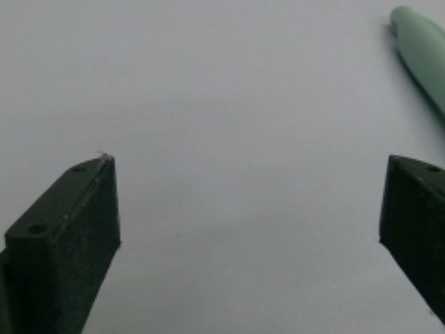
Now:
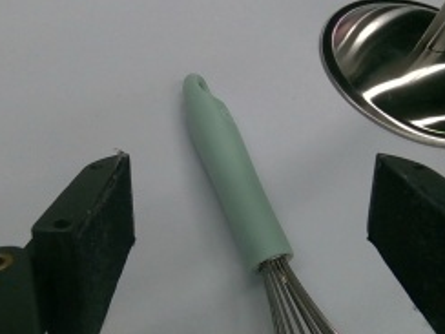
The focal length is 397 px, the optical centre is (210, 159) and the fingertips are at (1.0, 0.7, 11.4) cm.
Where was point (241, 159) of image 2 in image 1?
out of view
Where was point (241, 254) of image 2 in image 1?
out of view
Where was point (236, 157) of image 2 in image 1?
out of view
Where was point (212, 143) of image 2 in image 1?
[434, 57]
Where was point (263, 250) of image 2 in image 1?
out of view
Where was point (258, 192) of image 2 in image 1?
out of view
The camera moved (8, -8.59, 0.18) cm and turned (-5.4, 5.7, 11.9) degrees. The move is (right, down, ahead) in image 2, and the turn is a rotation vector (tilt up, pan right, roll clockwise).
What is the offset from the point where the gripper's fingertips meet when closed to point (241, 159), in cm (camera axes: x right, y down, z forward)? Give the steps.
Same point in image 1: out of view, so can't triangulate
Depth ≈ 20.1 cm
Right of the camera = (x − centre x) × depth / focal length = (241 − 210) × 20.1 / 397 = 1.6 cm
Down from the camera = (y − centre y) × depth / focal length = (159 − 159) × 20.1 / 397 = 0.0 cm
Offset = (right, down, depth) − fingertips = (1.6, 0.0, 20.1) − (1.0, 0.7, 11.4) = (0.6, -0.7, 8.7) cm
Between the fingers? no
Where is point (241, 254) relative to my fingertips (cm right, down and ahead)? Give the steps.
Same point in image 1: out of view, so can't triangulate
Depth ≈ 18.3 cm
Right of the camera = (x − centre x) × depth / focal length = (241 − 210) × 18.3 / 397 = 1.4 cm
Down from the camera = (y − centre y) × depth / focal length = (254 − 159) × 18.3 / 397 = 4.4 cm
Offset = (right, down, depth) − fingertips = (1.4, 4.4, 18.3) − (1.0, 0.7, 11.4) = (0.4, 3.7, 6.9) cm
Between the fingers? no
